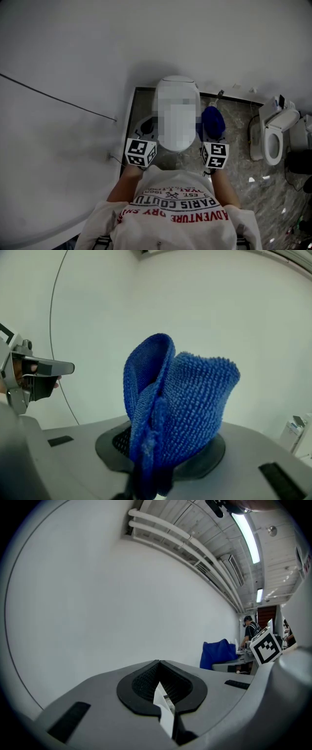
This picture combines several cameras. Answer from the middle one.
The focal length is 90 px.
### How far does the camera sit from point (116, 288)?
I'd say 68.3 centimetres.

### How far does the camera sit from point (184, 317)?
I'd say 70.0 centimetres.

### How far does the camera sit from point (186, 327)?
I'd say 71.1 centimetres.

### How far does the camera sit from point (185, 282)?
I'd say 62.1 centimetres.

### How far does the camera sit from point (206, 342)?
I'd say 67.2 centimetres.

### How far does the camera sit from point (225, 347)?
I'd say 62.0 centimetres.

